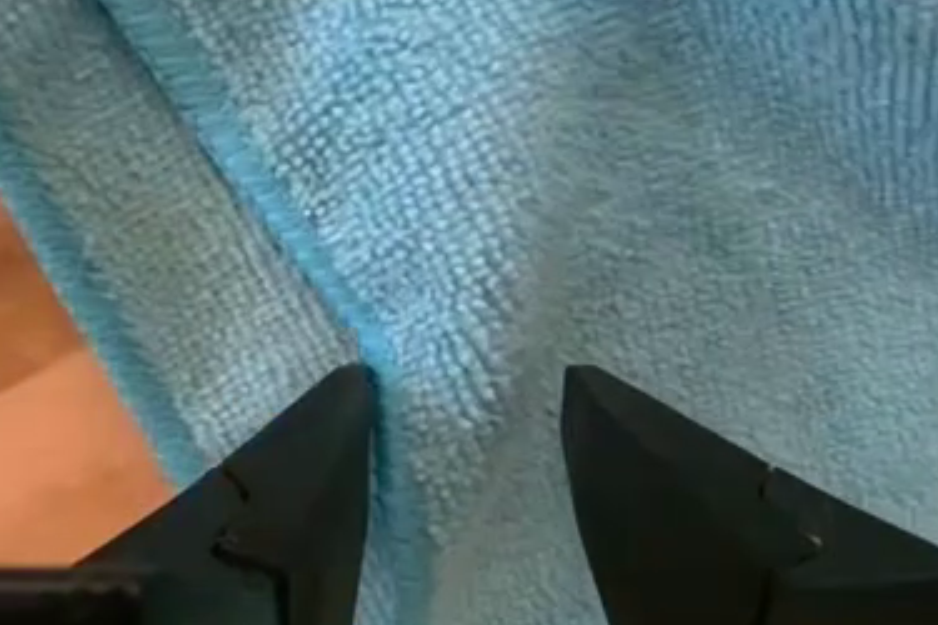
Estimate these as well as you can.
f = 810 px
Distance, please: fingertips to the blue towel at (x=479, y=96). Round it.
4 cm.
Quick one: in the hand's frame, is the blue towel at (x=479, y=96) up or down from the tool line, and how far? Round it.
4 cm up.
